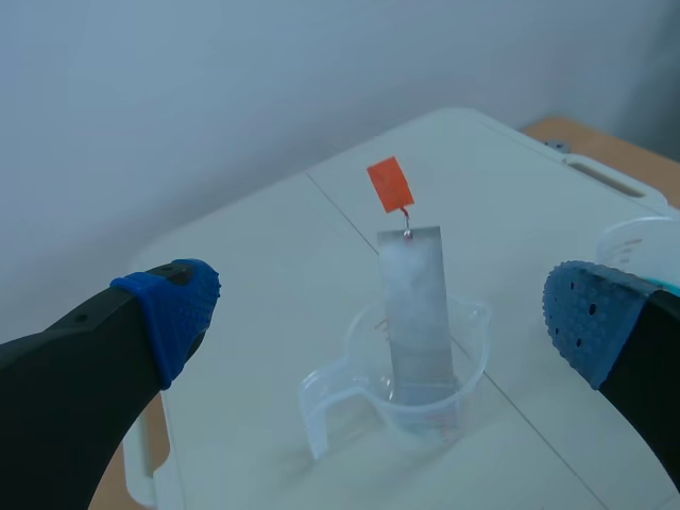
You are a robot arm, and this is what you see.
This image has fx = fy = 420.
If you measured straight from the plate at (414, 309) to point (323, 262) with a ruler, what would you get in millimetres? A rough figure will do.
Answer: approximately 191mm
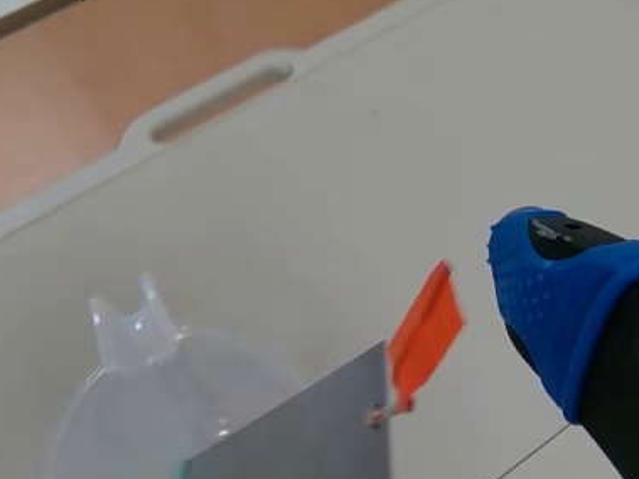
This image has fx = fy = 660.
If you measured straight from the metal plate at (289, 473) to point (169, 287) with a ruler, what would you get in millimetres? A rough figure will do.
Answer: approximately 164mm
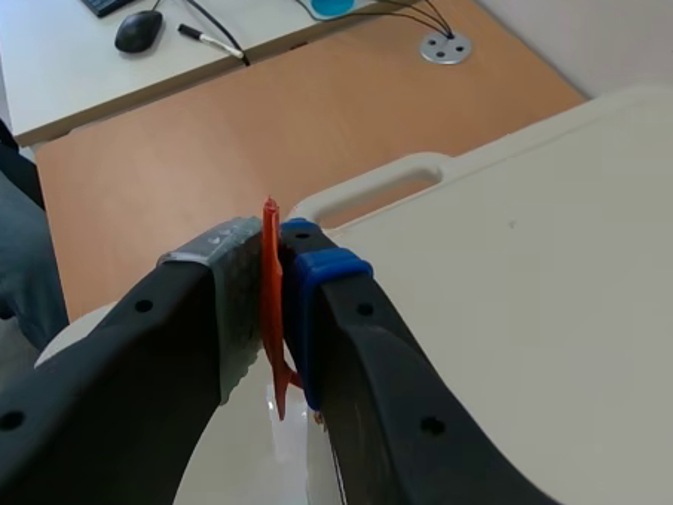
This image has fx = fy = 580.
If you measured straight from the orange handle at (271, 277) to point (305, 299) with a ruler, what would you get in millimetres? A rough figure will do.
Answer: approximately 18mm
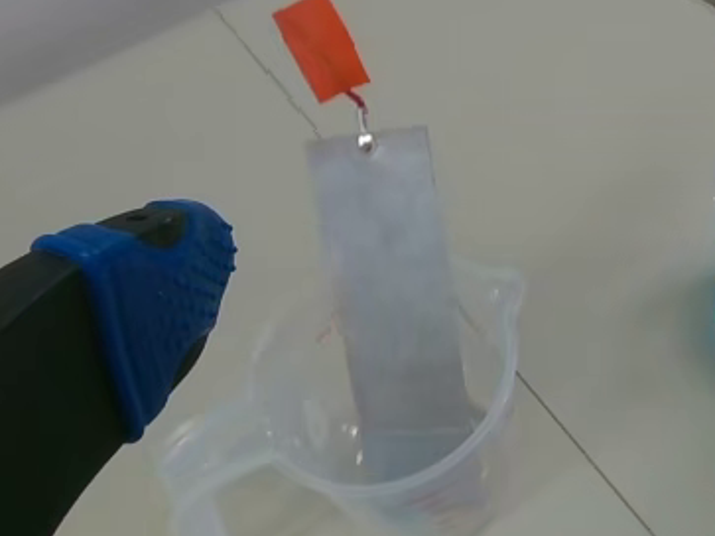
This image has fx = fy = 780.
If you measured straight from the plate at (389, 314) to point (36, 233) with a ruler, what would you get in millimetres? A rough figure will do.
Answer: approximately 272mm
